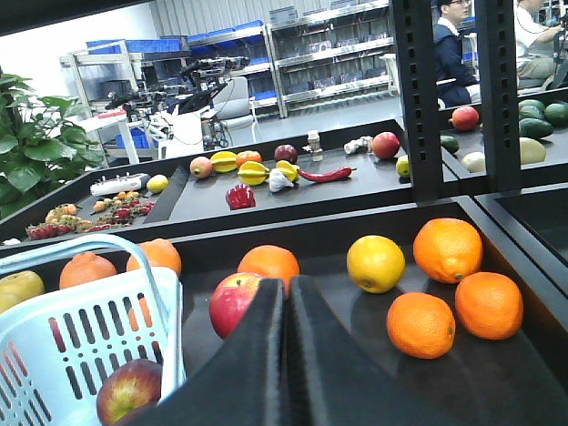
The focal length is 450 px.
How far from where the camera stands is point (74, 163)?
2454 millimetres

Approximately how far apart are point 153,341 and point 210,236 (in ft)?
0.994

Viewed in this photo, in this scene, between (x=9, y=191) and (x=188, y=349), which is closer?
(x=188, y=349)

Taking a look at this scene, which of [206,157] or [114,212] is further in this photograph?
[206,157]

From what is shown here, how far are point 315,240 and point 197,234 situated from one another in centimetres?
26.5

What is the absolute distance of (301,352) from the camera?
0.280 feet

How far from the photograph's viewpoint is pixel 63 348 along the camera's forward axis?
523mm

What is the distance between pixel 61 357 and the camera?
0.513 m

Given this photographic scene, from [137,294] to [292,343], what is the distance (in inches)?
17.82

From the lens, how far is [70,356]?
517mm

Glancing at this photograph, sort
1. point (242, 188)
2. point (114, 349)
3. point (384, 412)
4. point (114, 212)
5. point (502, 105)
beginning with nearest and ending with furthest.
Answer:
point (384, 412), point (114, 349), point (502, 105), point (242, 188), point (114, 212)

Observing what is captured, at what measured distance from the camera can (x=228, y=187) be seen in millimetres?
1357

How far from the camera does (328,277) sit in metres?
0.734

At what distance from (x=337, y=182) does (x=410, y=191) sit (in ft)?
1.152

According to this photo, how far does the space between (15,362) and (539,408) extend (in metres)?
0.513

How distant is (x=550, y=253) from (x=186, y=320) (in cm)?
50.2

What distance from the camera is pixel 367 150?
1.430 metres

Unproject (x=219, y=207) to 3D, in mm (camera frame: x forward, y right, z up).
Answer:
(1187, -169, 15)

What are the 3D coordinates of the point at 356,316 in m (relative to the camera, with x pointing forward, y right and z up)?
(0.616, 0.098, -0.140)

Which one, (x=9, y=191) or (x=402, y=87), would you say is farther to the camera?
(x=9, y=191)

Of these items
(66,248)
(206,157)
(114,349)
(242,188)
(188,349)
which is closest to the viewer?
(66,248)

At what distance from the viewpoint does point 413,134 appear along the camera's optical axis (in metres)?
0.749

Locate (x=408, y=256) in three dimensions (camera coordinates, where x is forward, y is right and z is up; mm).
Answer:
(742, 203, -71)
